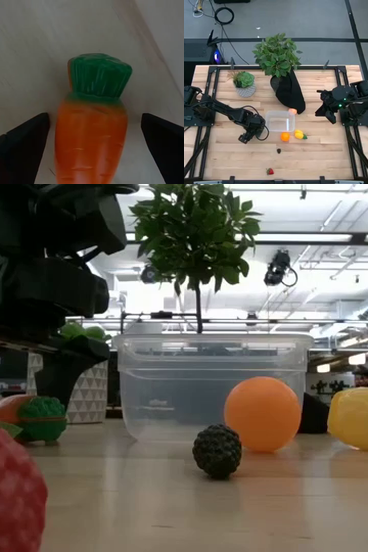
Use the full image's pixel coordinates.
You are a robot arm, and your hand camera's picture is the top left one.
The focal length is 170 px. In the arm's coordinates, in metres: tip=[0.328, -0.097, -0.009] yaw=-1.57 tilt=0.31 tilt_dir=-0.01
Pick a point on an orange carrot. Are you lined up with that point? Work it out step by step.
Orange carrot: pixel (92, 138)
Spot straight below the gripper: (96, 122)
Gap right in the image ≈ -0.004 m
Gap up in the image ≈ 0.000 m
Image right, in the arm's axes = (cos(yaw), sin(yaw)) = (cos(-1.57), sin(-1.57)) = (0.001, -1.000)
Image up, in the arm's axes = (-sin(yaw), cos(yaw)) = (1.000, 0.001)
Move = gap right × image right + gap up × image up = -0.004 × (0.001, -1.000) + 0.000 × (1.000, 0.001) = (0.000, 0.004) m
Goal = tip + move = (0.328, -0.097) + (0.000, 0.004) = (0.328, -0.093) m
Length of the move = √(0.000² + 0.004²) = 0.004 m
Lined up (within 0.02 m)? 0.004 < 0.02, so yes
